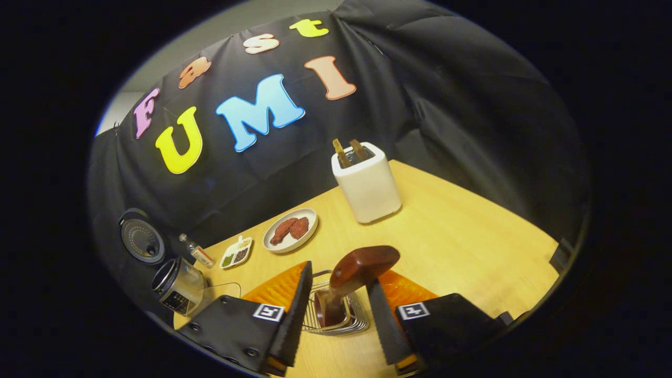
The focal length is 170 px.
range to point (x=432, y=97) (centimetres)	55.4
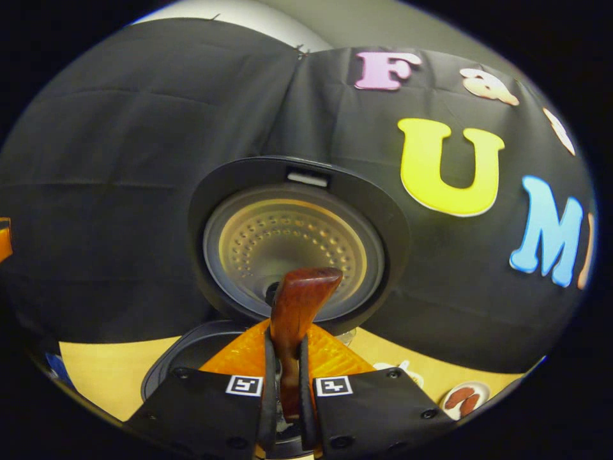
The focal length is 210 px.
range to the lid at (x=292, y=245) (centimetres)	18.0
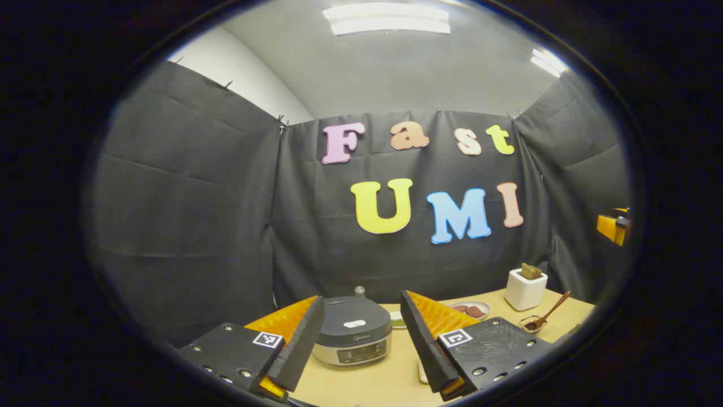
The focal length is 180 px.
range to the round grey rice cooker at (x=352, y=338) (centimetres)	26.5
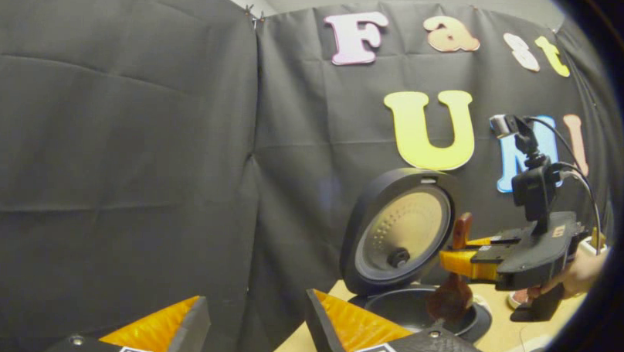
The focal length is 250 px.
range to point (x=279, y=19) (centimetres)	105.7
